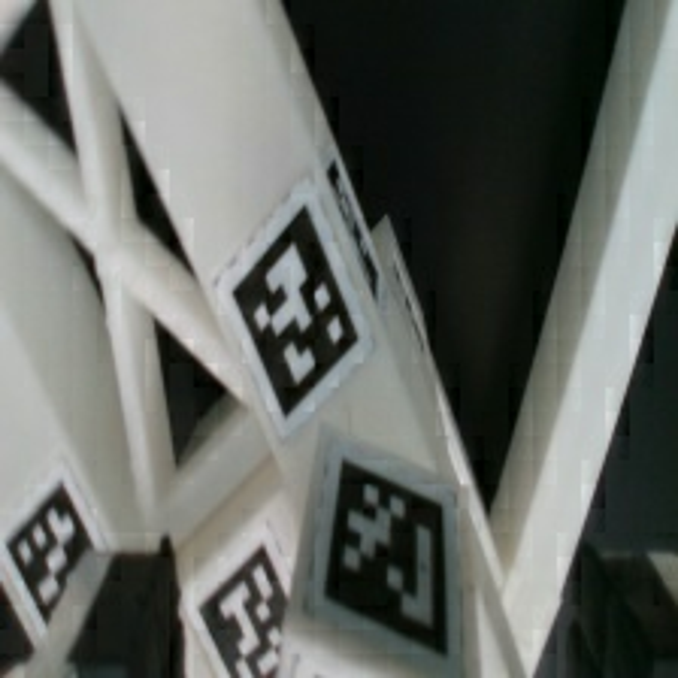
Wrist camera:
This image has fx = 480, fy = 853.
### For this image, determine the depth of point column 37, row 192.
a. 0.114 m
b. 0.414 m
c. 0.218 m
a

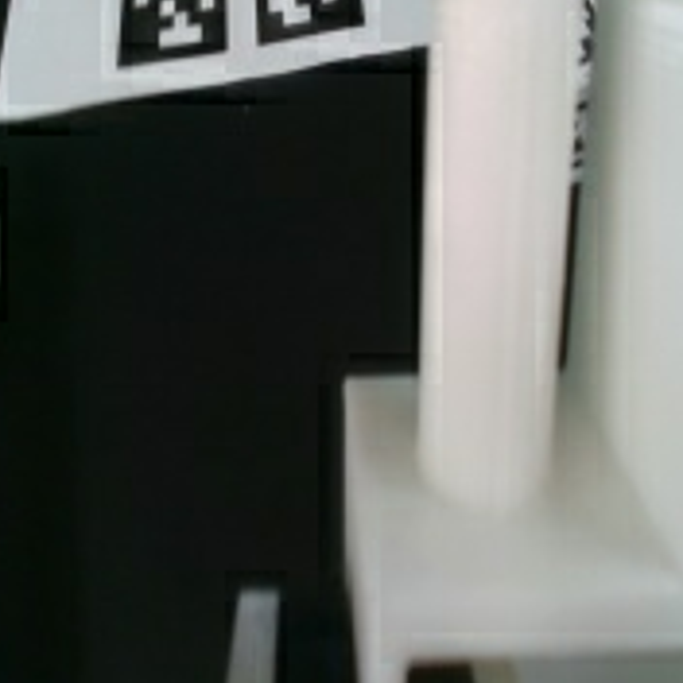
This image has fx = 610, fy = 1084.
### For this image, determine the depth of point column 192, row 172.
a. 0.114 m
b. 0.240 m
b

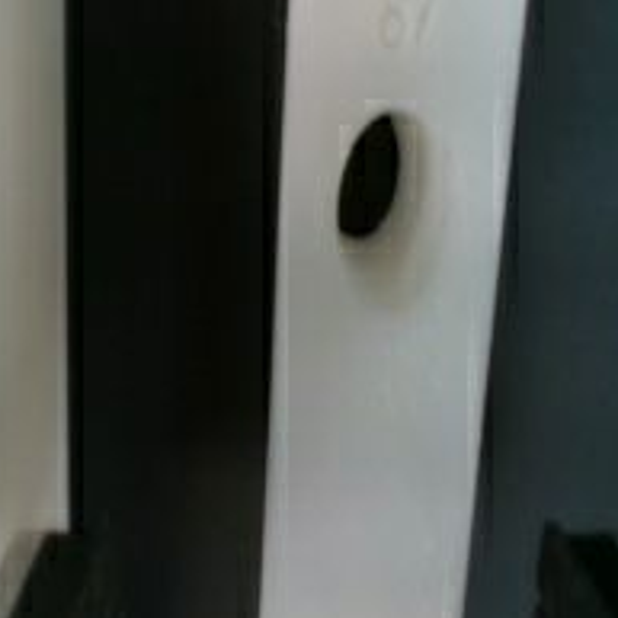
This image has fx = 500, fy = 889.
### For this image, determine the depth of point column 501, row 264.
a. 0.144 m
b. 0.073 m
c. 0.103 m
c

